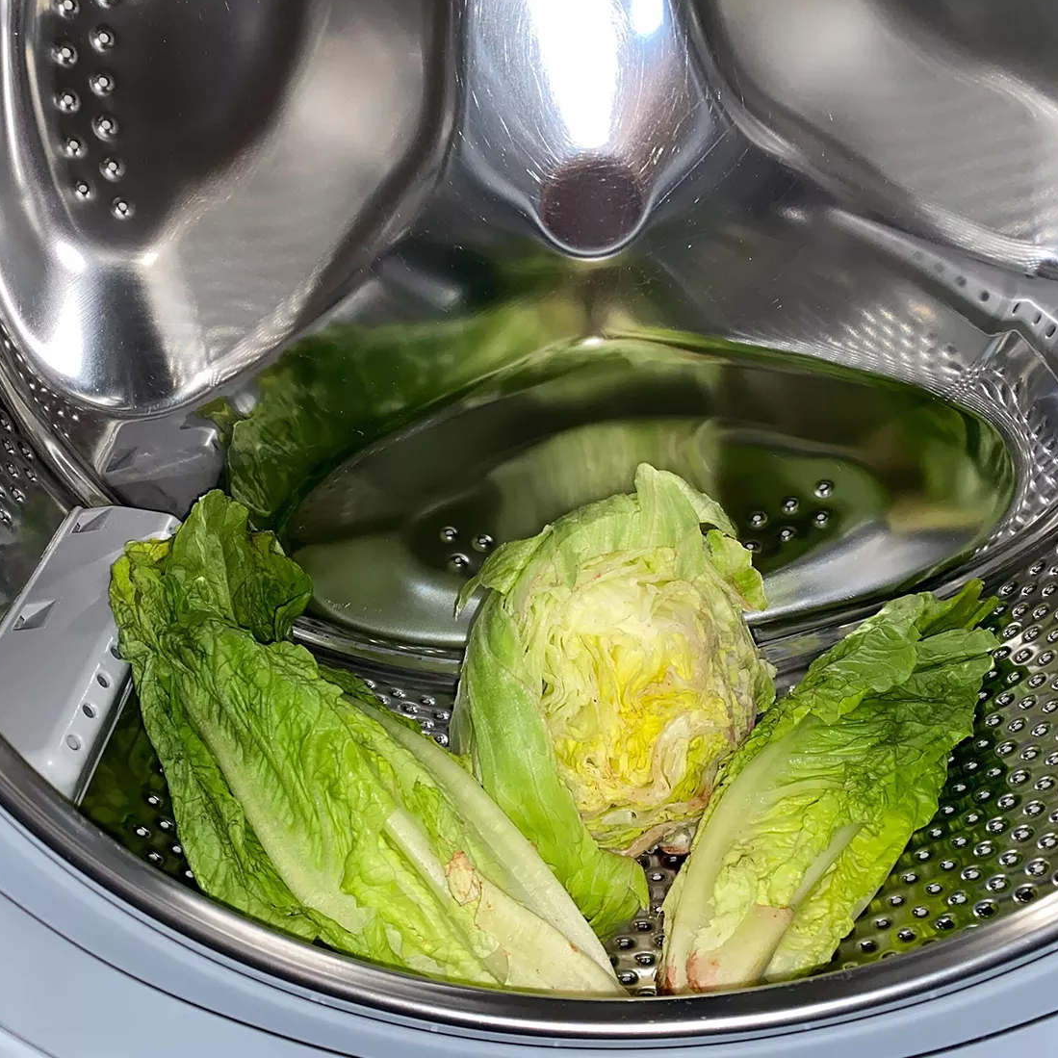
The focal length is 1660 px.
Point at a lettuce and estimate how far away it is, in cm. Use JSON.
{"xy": [323, 780], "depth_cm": 55.5}
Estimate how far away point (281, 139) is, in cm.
65.1
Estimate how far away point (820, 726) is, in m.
0.603
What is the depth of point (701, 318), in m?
0.678
